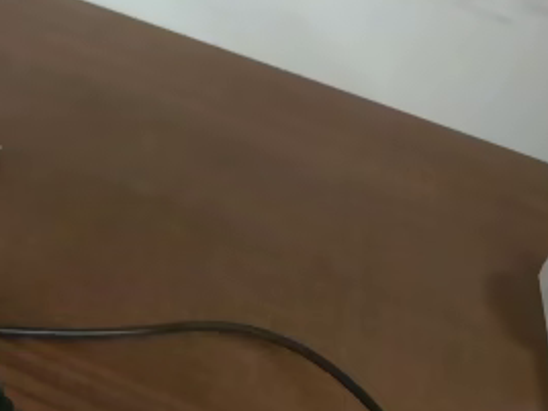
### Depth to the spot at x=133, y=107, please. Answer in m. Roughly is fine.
0.50 meters, roughly.

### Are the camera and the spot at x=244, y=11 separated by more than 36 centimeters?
Yep.

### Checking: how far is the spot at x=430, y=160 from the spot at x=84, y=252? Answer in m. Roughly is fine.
The distance is about 0.31 meters.

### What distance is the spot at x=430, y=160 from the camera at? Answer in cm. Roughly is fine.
Roughly 56 centimeters.

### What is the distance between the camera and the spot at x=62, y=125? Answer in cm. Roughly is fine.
46 centimeters, roughly.

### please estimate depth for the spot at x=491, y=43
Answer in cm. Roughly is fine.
The depth is 58 centimeters.

